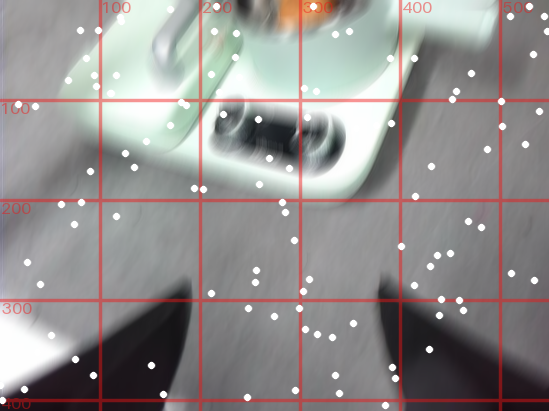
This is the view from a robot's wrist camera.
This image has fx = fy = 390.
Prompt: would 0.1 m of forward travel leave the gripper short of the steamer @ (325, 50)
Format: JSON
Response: {"answer": true}

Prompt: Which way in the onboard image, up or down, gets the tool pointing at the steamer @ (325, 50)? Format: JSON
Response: {"answer": "up"}

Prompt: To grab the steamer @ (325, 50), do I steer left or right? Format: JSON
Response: {"answer": "right"}

